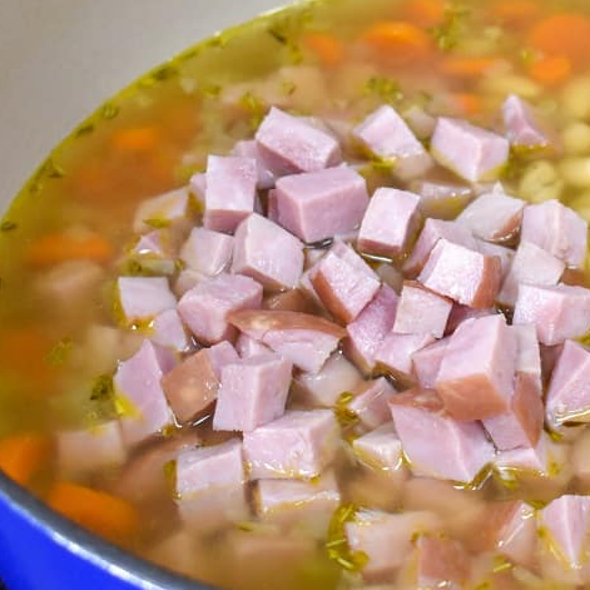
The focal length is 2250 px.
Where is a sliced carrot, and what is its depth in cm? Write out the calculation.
Position in the image: (93, 510)
Opposite edges: (48, 489), (135, 529)
Apparent span = √((135 - 48)² + (529 - 489)²) = 96 px
Real span ≈ 1.9 cm
Depth = focal length · real span / apparent span = 2250 · 1.9 / 96 = 44.5 cm
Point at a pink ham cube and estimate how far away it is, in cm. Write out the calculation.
Position in the image: (439, 439)
Opposite edges: (391, 398), (480, 471)
Apparent span = √((480 - 391)² + (471 - 398)²) = 115 px
Real span ≈ 2.3 cm
Depth = focal length · real span / apparent span = 2250 · 2.3 / 115 = 45.0 cm
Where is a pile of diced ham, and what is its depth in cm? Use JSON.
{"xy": [397, 343], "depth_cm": 48.0}
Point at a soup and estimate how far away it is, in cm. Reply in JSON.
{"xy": [519, 303], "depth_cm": 48.6}
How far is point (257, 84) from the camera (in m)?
0.558
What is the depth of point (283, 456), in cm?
46.0
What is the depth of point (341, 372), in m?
0.481
